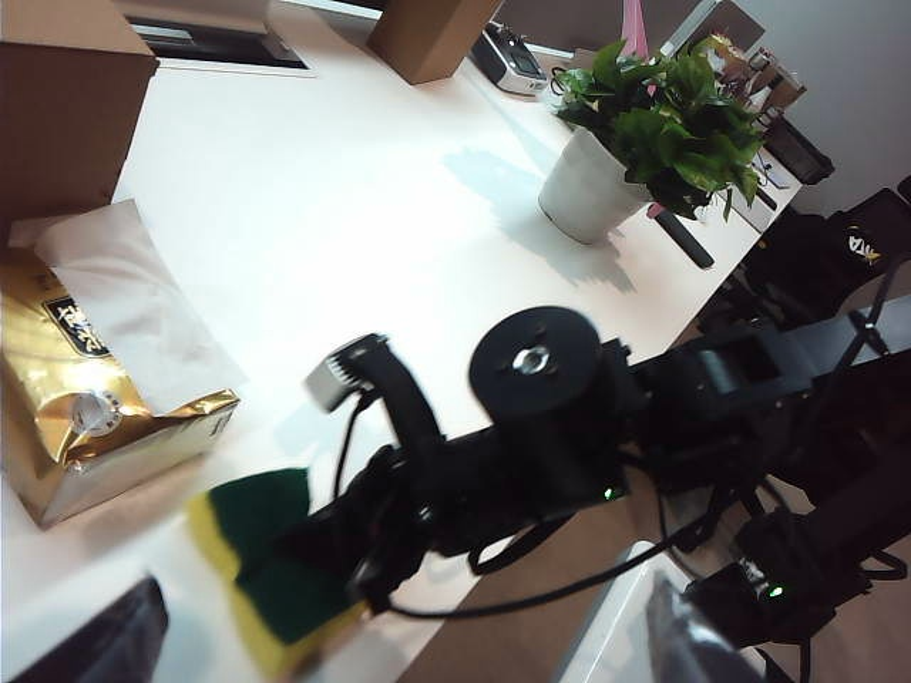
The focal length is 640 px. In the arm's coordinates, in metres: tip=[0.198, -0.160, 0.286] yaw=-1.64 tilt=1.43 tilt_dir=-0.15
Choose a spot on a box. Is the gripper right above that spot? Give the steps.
Box: at (59, 98)
Going straight down, the gripper lands: below the image
Error right in the image ~ -0.157 m
Error up in the image ~ 0.254 m
Image right, in the arm's axes = (cos(yaw), sin(yaw)) = (cos(-1.64), sin(-1.64)) = (-0.069, -0.998)
Image up, in the arm's axes = (-sin(yaw), cos(yaw)) = (0.998, -0.069)
Move = error right * image right + error up * image up = -0.157 * (-0.069, -0.998) + 0.254 * (0.998, -0.069) = (0.264, 0.139) m
Goal = tip + move = (0.198, -0.160) + (0.264, 0.139) = (0.462, -0.021) m
Distance to move = sqrt(0.264**2 + 0.139**2) = 0.298 m
Lined up (within 0.02 m)? 0.298 >= 0.02, so no
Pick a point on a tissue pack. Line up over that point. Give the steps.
Tissue pack: at (98, 413)
Going straight down, the gripper lands: below the image
Error right in the image ~ -0.082 m
Error up in the image ~ 0.167 m
Image right, in the arm's axes = (cos(yaw), sin(yaw)) = (cos(-1.64), sin(-1.64)) = (-0.069, -0.998)
Image up, in the arm's axes = (-sin(yaw), cos(yaw)) = (0.998, -0.069)
Move = error right * image right + error up * image up = -0.082 * (-0.069, -0.998) + 0.167 * (0.998, -0.069) = (0.172, 0.070) m
Goal = tip + move = (0.198, -0.160) + (0.172, 0.070) = (0.370, -0.090) m
Distance to move = sqrt(0.172**2 + 0.070**2) = 0.186 m
Lined up to begin with (within 0.02 m)? 0.186 >= 0.02, so no
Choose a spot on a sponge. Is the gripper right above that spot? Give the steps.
Sponge: at (278, 568)
Going straight down, the gripper lands: below the image
Error right in the image ~ 0.031 m
Error up in the image ~ 0.151 m
Image right, in the arm's axes = (cos(yaw), sin(yaw)) = (cos(-1.64), sin(-1.64)) = (-0.069, -0.998)
Image up, in the arm's axes = (-sin(yaw), cos(yaw)) = (0.998, -0.069)
Move = error right * image right + error up * image up = 0.031 * (-0.069, -0.998) + 0.151 * (0.998, -0.069) = (0.149, -0.041) m
Goal = tip + move = (0.198, -0.160) + (0.149, -0.041) = (0.347, -0.201) m
Distance to move = sqrt(0.149**2 + (-0.041)**2) = 0.155 m
Lined up (within 0.02 m)? 0.155 >= 0.02, so no
